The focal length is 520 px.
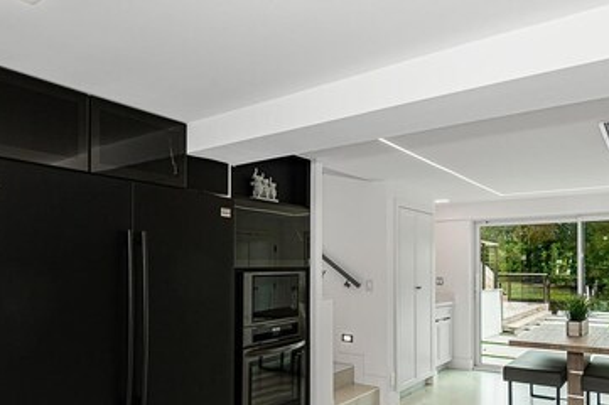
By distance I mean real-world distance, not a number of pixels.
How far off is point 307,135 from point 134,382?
1.59m

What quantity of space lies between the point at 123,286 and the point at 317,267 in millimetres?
2004

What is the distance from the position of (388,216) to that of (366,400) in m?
1.89

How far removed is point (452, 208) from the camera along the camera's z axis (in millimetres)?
7713

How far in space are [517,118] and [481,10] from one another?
1666 mm

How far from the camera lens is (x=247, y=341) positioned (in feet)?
11.2

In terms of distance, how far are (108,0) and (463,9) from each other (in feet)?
4.03

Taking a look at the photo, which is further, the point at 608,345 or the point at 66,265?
the point at 608,345

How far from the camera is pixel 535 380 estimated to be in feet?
15.9

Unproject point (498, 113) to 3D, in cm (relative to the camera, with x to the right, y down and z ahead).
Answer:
(86, -39, 258)

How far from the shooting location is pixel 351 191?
18.9ft

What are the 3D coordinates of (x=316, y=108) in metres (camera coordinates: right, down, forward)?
(0.04, -0.45, 2.70)

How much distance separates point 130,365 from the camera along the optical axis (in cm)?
243

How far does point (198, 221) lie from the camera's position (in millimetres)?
3012

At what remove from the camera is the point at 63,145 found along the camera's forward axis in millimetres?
2445

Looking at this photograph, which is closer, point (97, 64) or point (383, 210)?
point (97, 64)

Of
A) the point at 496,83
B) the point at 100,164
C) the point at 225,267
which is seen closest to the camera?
the point at 496,83

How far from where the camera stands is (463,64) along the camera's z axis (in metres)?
2.29

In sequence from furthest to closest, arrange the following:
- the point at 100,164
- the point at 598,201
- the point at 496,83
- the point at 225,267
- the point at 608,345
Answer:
the point at 598,201 → the point at 608,345 → the point at 225,267 → the point at 100,164 → the point at 496,83

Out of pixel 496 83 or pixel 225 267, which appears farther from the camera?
pixel 225 267

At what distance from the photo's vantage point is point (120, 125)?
2.77 metres

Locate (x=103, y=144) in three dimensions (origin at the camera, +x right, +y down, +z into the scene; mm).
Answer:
(-1044, -301, 2648)

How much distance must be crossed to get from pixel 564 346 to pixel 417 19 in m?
3.79
